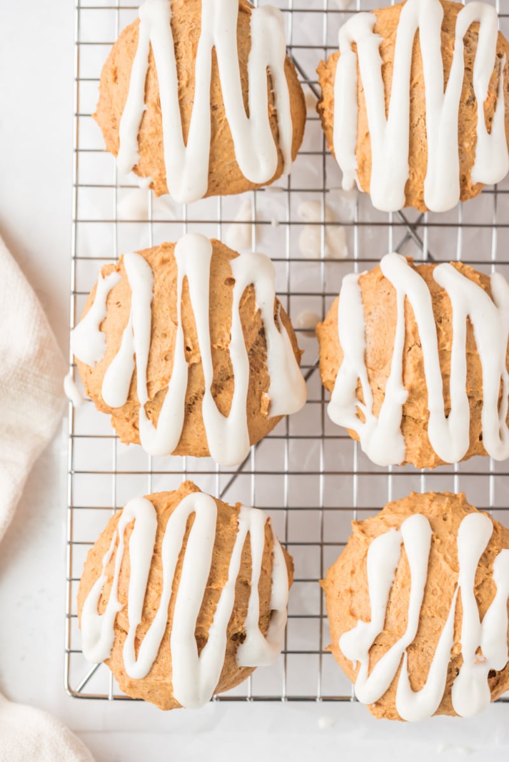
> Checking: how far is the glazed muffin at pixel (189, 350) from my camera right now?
37.3 cm, roughly.
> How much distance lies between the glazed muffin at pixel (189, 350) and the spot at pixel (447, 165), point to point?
It comes to 9.9 cm.
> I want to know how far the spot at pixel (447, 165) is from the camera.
I'd say 37.6 cm.
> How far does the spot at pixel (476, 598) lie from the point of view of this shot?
36.9 cm from the camera.
